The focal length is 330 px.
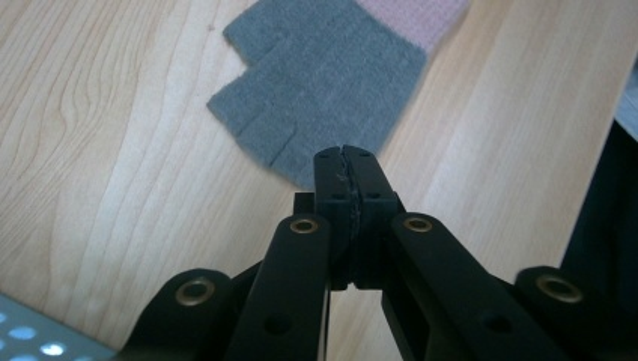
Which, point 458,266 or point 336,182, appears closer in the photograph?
point 458,266

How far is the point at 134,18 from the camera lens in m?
0.186

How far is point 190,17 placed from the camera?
187 mm

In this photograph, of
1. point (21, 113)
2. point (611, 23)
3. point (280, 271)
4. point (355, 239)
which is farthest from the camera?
point (611, 23)

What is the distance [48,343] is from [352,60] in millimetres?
196

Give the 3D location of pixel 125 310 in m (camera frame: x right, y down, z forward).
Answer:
(-0.098, 0.066, 0.165)

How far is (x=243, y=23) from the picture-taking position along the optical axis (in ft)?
0.607

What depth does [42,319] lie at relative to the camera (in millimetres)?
155

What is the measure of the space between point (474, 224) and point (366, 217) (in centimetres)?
12.2

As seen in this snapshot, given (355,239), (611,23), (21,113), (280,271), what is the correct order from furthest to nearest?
(611,23) > (21,113) > (355,239) > (280,271)

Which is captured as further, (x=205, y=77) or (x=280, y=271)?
(x=205, y=77)

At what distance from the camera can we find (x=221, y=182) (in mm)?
175

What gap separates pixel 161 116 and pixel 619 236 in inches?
10.57

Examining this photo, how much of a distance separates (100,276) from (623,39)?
1.078ft

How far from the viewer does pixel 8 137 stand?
0.570ft

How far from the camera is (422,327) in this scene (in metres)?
0.067

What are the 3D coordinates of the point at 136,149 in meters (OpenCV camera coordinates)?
(-0.099, -0.017, 0.176)

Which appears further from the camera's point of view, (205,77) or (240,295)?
(205,77)

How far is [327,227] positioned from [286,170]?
10.1cm

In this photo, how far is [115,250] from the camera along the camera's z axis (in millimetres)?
168

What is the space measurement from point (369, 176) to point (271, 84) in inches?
4.16

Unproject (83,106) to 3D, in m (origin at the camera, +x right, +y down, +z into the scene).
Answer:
(-0.129, -0.041, 0.178)

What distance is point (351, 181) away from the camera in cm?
9.4
